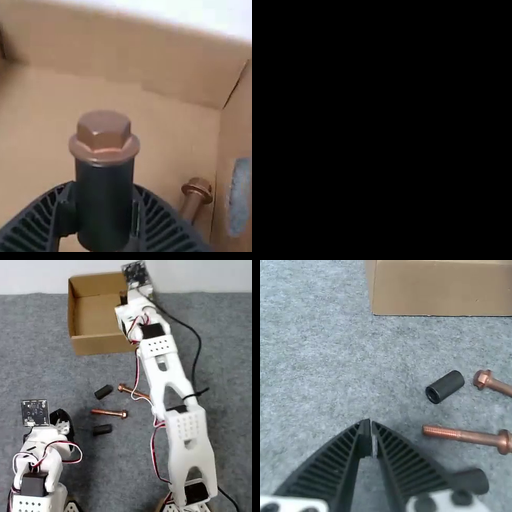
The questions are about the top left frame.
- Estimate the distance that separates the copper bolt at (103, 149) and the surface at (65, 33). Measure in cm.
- Around 18.2 centimeters.
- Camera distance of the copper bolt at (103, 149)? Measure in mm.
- 105 millimeters from the camera.
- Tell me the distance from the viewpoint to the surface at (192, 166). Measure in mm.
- Its depth is about 260 millimeters.
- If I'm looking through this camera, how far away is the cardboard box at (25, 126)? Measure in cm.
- Approximately 26.7 centimeters.
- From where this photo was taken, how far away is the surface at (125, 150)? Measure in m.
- That's 0.107 meters.
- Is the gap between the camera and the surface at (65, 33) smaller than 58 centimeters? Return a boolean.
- true
